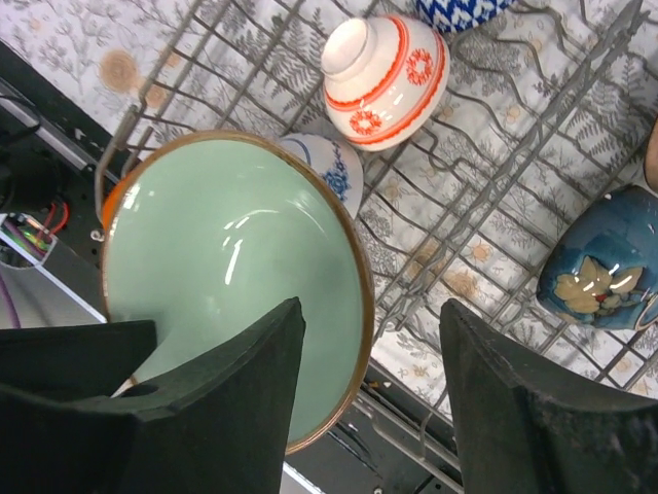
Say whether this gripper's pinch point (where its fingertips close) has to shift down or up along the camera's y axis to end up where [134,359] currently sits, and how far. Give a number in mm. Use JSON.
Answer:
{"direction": "down", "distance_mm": 26}

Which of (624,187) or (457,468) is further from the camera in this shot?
(457,468)

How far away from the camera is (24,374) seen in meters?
0.167

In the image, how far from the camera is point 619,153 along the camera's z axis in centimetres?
38.2

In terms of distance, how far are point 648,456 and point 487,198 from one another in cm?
39.4

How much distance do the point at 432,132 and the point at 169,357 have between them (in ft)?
1.022

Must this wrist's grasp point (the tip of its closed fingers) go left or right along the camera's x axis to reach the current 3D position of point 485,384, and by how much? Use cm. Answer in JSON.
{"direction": "right", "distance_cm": 1.7}

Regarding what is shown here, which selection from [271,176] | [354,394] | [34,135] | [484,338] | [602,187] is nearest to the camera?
[484,338]

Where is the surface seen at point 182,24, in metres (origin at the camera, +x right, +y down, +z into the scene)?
(-0.134, -0.206, 0.425)

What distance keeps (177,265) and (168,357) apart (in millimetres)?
40

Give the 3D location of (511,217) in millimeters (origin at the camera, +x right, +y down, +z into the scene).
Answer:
(169, -27, 398)

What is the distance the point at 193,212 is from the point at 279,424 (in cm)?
10.7

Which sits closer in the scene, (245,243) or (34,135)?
(245,243)

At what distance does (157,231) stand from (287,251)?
54mm

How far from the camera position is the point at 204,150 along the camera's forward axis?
0.540 ft

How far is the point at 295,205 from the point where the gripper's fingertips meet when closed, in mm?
51

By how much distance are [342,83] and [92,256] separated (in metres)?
0.328

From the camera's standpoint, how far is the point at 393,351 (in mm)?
447

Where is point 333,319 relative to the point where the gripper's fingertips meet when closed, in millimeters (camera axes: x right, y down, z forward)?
(-12, 7, 18)

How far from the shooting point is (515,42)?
0.386 metres

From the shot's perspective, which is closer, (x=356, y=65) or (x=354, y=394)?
(x=354, y=394)

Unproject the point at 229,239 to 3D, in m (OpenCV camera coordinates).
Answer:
(-0.043, -0.003, 0.200)

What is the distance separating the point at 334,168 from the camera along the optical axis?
34.8 centimetres

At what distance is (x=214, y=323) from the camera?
20.6cm

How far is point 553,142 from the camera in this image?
392 millimetres

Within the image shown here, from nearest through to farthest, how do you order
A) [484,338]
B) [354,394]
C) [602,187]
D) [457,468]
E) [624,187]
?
[484,338] → [354,394] → [624,187] → [602,187] → [457,468]

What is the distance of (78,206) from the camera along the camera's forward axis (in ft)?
1.580
